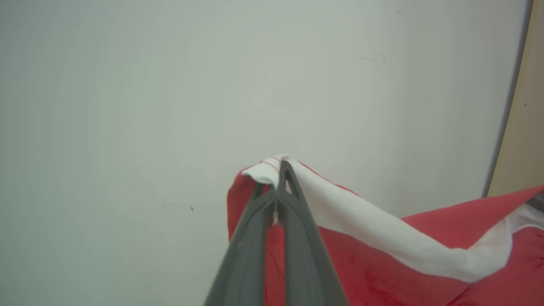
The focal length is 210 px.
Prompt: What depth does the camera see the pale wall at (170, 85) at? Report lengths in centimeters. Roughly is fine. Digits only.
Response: 30

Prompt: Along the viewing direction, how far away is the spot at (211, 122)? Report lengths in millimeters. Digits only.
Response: 345

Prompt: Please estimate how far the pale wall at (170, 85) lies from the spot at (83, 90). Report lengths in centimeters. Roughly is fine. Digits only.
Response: 11

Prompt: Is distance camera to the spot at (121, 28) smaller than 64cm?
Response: Yes.

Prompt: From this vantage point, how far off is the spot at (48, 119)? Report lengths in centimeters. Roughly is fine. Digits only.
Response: 24

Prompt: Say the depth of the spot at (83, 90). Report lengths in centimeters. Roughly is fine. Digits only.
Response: 25

